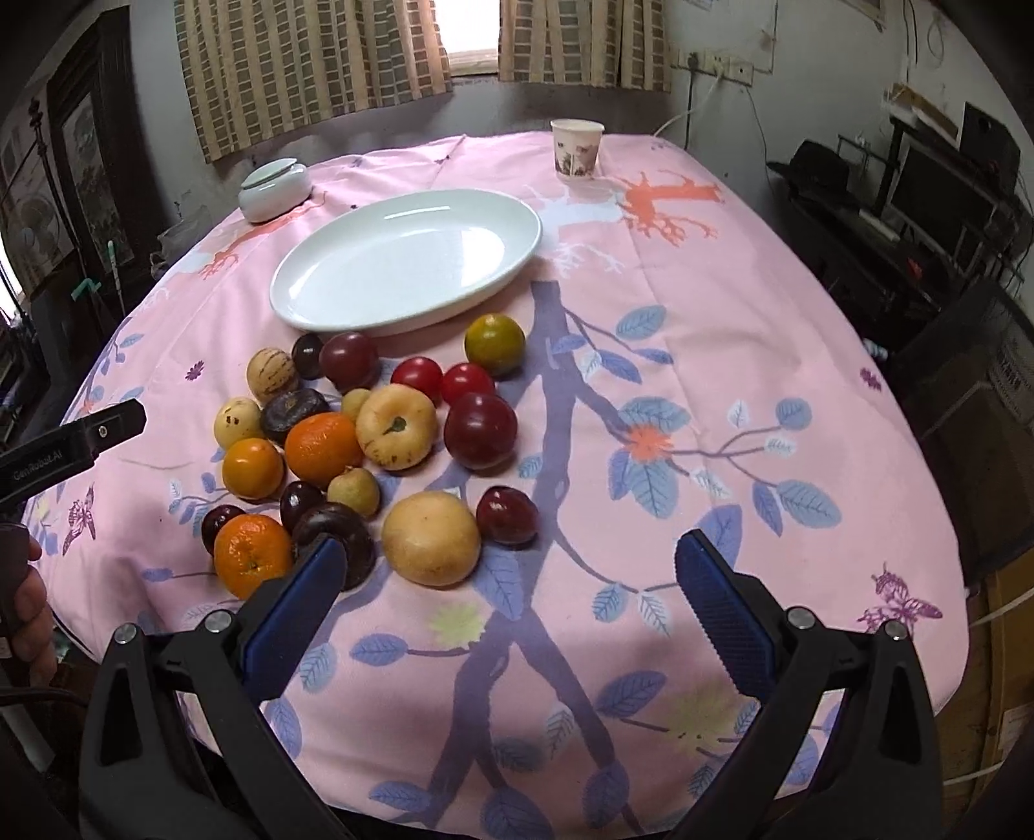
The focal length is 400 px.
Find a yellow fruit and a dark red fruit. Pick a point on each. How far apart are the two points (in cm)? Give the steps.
Yellow fruit: at (238, 418), depth ≈ 21.1 cm
Dark red fruit: at (483, 421), depth ≈ 19.4 cm
Difference in the image plane ≈ 16.1 cm
Depth difference = 21.1 − 19.4 = 1.7 cm
Distance = √(difference in the image plane² + depth difference²) = √(16.1² + 1.7²) = 16.2 cm
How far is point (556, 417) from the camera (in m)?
0.23
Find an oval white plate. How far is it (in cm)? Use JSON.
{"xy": [404, 263], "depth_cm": 34.7}
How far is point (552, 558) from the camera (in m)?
0.18
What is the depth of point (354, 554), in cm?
16.9
